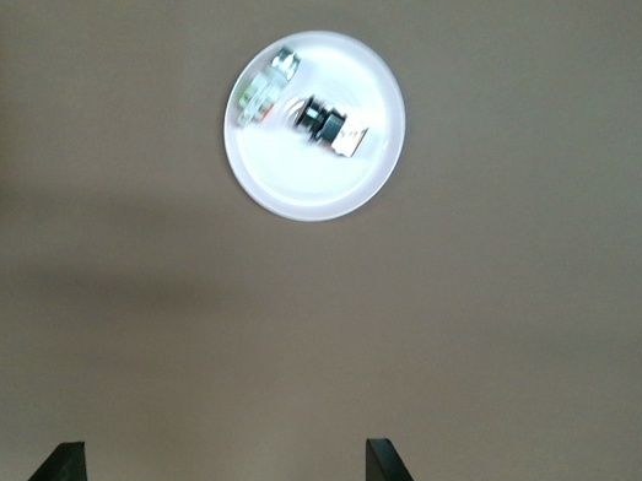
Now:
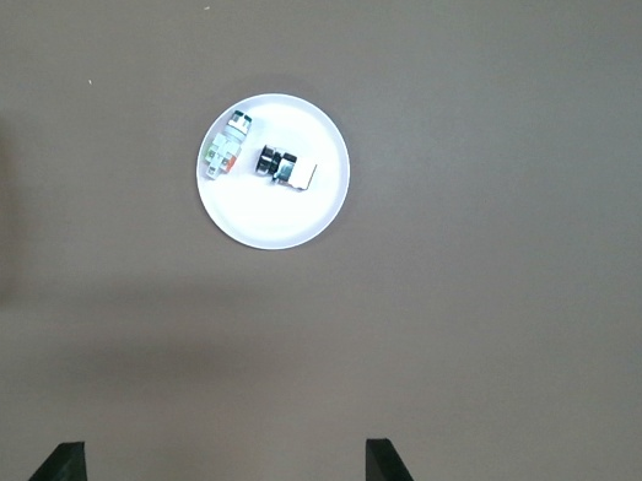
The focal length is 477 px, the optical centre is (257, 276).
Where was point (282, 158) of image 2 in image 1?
[330, 115]
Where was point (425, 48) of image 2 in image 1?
[515, 6]
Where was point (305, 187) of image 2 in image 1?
[348, 153]
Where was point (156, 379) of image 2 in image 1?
[146, 345]
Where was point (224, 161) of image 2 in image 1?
[260, 108]
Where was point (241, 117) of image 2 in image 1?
[288, 56]
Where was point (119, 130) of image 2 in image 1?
[136, 49]
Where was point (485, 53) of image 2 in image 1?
[581, 24]
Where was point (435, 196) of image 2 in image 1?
[488, 185]
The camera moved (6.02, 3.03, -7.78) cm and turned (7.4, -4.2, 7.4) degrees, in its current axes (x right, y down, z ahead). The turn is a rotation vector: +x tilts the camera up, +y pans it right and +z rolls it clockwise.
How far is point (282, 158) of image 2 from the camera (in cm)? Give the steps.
Same point in image 1: (330, 115)
Lens distortion: small
With the camera's turn undone = (330, 115) rotated by (-7.4, 4.2, -7.4) degrees = (346, 169)
Shift in x = 346 − 282 = 64 px
Pixels from centre = 346 − 257 = 89 px
Depth = (focal length × move right − pixels from centre × move ahead) / shift = (477 × 6.02 − 89 × (-7.78)) / 64 = (2871.54 − (-692.42)) / 64 = 3563.96 / 64 = 55.7 cm
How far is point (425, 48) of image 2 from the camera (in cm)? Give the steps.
Same point in image 1: (515, 6)
Lens distortion: small
With the camera's turn undone = (515, 6) rotated by (-7.4, 4.2, -7.4) degrees = (510, 42)
Shift in x = 510 − 425 = 85 px
Pixels from centre = 510 − 257 = 253 px
Depth = (focal length × move right − pixels from centre × move ahead) / shift = (477 × 6.02 − 253 × (-7.78)) / 85 = (2871.54 − (-1968.34)) / 85 = 4839.88 / 85 = 56.9 cm
